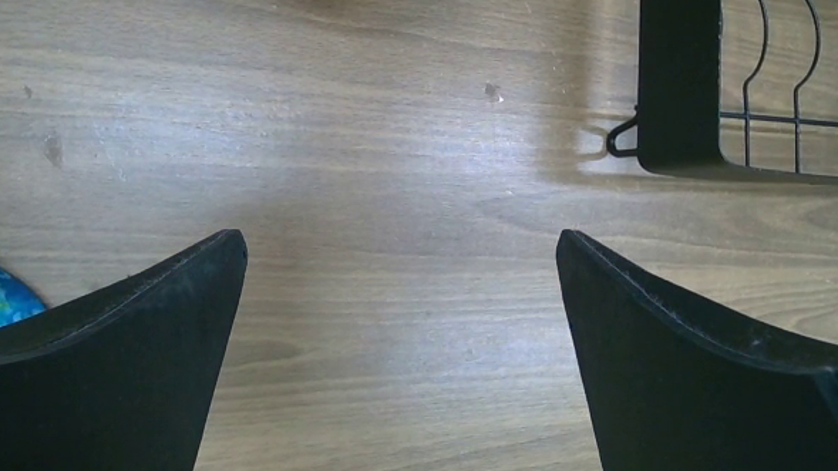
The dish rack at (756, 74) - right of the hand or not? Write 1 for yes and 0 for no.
1

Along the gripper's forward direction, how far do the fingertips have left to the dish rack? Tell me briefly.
17.4 cm or so.

